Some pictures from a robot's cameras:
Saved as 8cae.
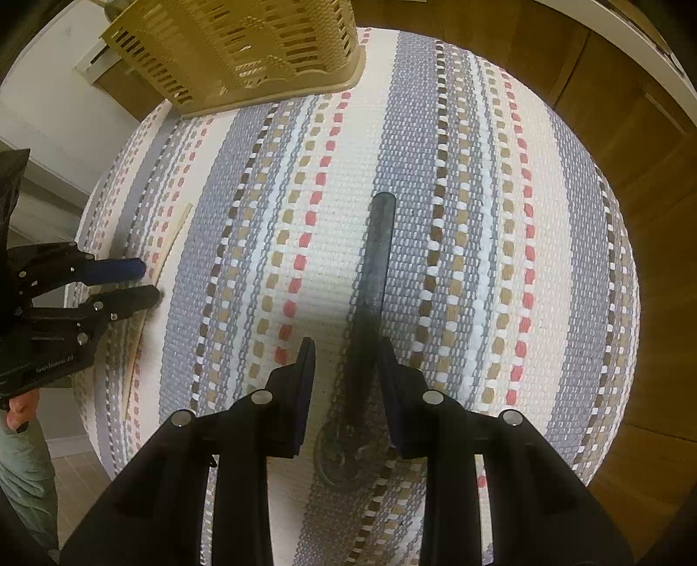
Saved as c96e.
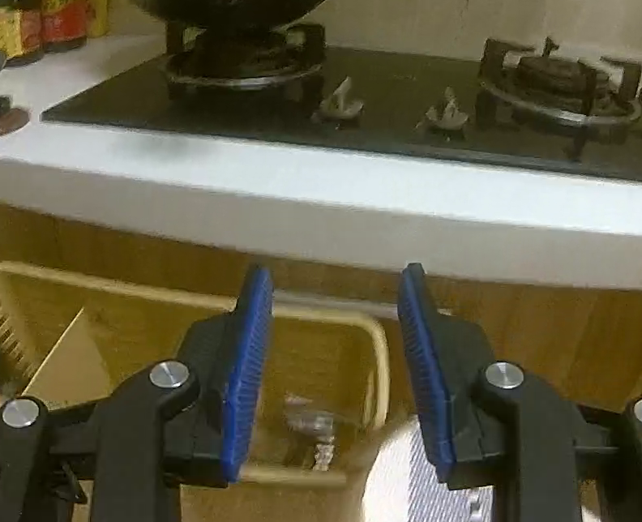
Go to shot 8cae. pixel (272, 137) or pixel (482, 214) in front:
pixel (482, 214)
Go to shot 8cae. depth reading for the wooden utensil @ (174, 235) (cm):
16.9
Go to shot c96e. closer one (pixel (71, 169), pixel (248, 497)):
pixel (248, 497)
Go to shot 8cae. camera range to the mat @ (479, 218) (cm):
13.0
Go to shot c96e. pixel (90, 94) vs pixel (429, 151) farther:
pixel (90, 94)
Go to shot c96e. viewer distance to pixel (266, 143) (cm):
41.5
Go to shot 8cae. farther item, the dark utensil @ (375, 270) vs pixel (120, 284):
pixel (120, 284)
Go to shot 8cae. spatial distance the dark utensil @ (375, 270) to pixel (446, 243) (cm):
4.0
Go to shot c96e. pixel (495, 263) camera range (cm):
34.1
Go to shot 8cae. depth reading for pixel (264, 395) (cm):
8.0
